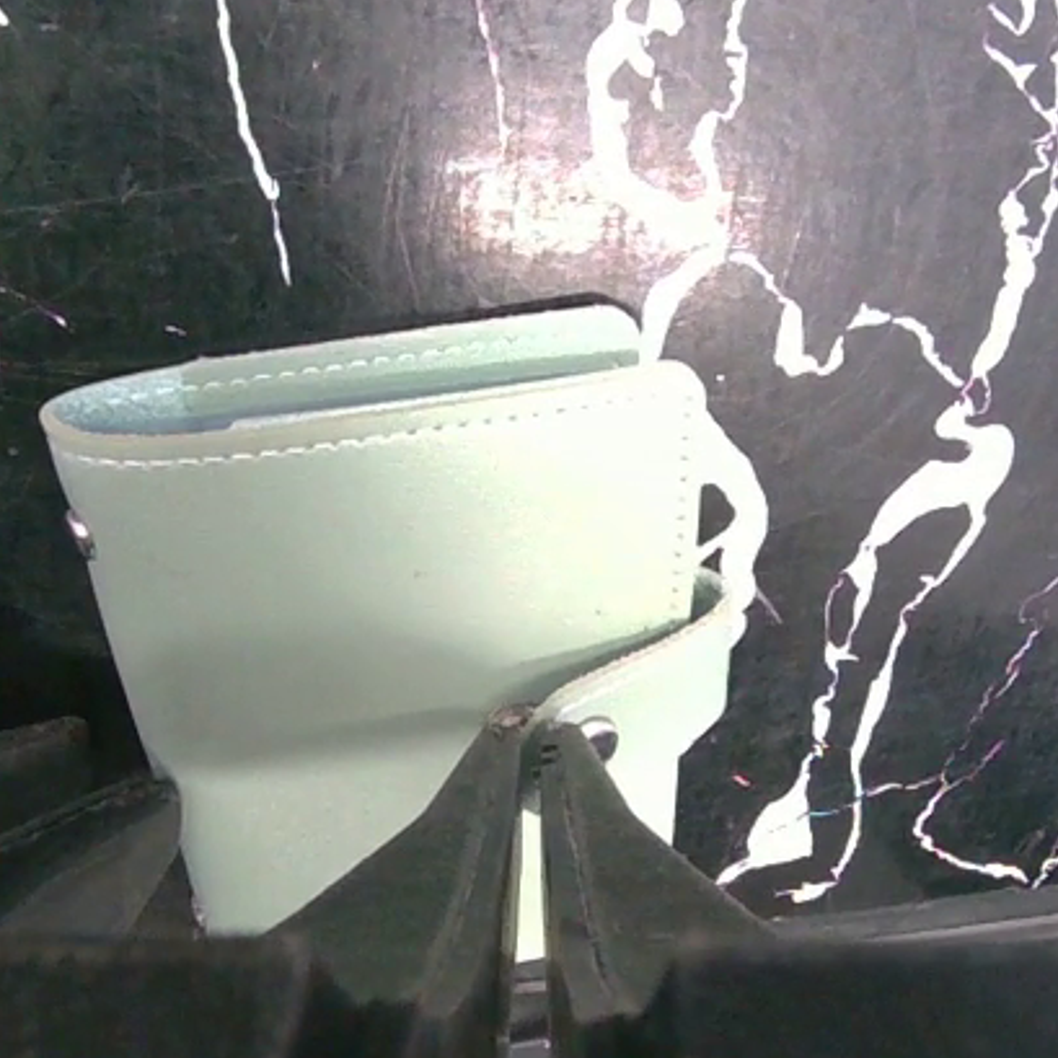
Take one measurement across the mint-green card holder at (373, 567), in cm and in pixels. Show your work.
True size ≈ 9.6 cm
Edge pixels: (119, 670), (764, 521)
Size in the image = sqrt((764 - 119)^2 + (670 - 521)^2) = 662 px
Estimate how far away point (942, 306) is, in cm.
15.8
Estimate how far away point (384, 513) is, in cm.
14.0
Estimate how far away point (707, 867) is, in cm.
21.4
